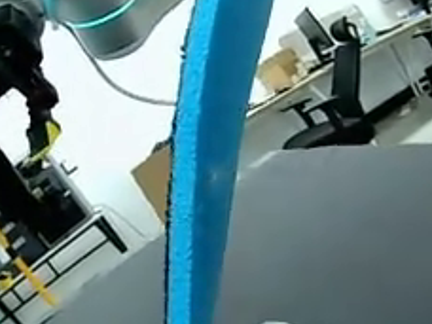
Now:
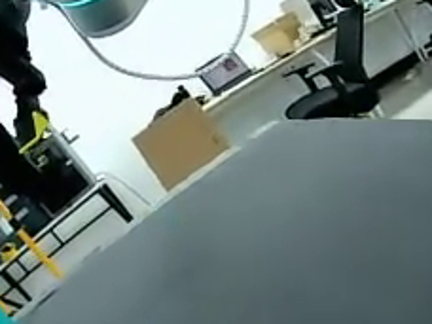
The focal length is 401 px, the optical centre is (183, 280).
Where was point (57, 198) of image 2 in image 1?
[55, 228]
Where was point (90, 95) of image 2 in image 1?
[92, 127]
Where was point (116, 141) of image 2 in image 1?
[115, 173]
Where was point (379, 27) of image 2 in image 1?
[375, 62]
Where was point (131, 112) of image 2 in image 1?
[129, 148]
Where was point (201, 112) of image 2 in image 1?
hidden
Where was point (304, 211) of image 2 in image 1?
[306, 232]
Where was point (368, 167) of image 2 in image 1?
[369, 189]
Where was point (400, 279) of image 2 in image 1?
[406, 288]
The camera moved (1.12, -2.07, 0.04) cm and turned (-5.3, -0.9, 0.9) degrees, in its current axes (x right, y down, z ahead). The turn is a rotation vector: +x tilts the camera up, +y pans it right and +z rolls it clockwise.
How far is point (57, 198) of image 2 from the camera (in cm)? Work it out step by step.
Same point in image 1: (55, 228)
Lens distortion: too large to triangulate
Estimated depth ≈ 256.4 cm
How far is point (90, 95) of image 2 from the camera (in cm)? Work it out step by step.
Same point in image 1: (92, 127)
Lens distortion: too large to triangulate
Estimated depth ≈ 276.8 cm
